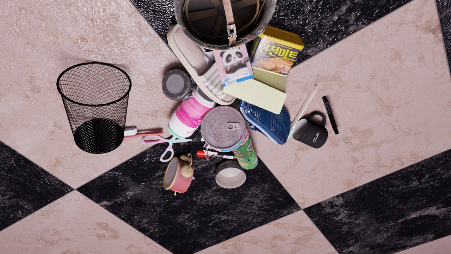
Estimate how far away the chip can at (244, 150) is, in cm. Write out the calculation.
Edge pixels: (245, 130), (257, 163)
Physical size across the view ≈ 11.8 cm
Size in pixels = sqrt((257 - 245)^2 + (163 - 130)^2) = 35 px
Focal length ≈ 320 px
Depth = focal length * physical size / size in pixels = 320 * 11.8 / 35 = 107.9 cm
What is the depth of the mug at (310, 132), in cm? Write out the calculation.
Edge pixels: (315, 111), (315, 148)
Physical size across the view ≈ 12.5 cm
Size in pixels = 148 - 111 = 37 px
Depth = focal length * physical size / size in pixels = 320 * 12.5 / 37 = 108.1 cm
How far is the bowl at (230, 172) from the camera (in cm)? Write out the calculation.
Edge pixels: (215, 174), (245, 174)
Physical size across the view ≈ 11.2 cm
Size in pixels = 245 - 215 = 30 px
Depth = focal length * physical size / size in pixels = 320 * 11.2 / 30 = 119.5 cm
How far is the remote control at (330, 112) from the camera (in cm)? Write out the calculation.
Edge pixels: (324, 96), (337, 134)
Physical size across the view ≈ 13.3 cm
Size in pixels = sqrt((337 - 324)^2 + (134 - 96)^2) = 40 px
Depth = focal length * physical size / size in pixels = 320 * 13.3 / 40 = 106.4 cm
